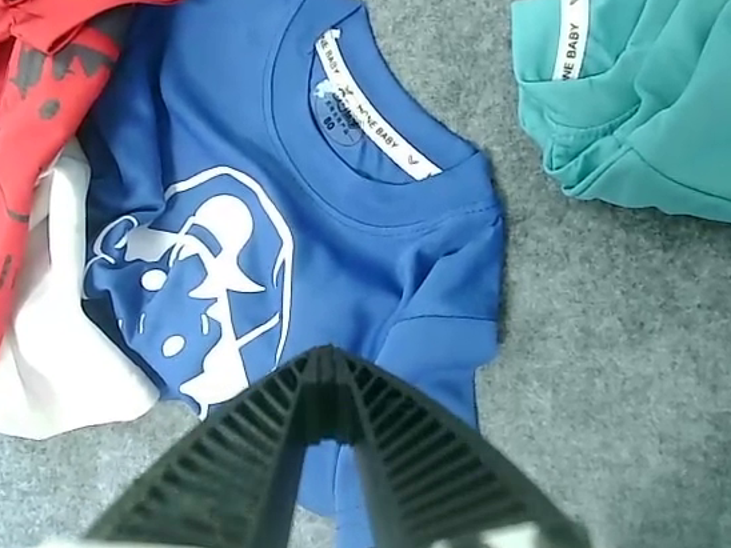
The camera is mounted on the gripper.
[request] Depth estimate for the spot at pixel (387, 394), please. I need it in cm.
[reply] 11.4 cm.
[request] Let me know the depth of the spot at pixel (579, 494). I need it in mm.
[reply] I'd estimate 252 mm.
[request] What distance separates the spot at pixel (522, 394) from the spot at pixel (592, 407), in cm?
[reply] About 2.9 cm.
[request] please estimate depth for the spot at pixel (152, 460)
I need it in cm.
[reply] Its depth is about 31.5 cm.
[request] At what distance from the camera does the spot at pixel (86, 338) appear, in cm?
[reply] 27.9 cm.
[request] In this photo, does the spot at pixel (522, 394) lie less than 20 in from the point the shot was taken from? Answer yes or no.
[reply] yes
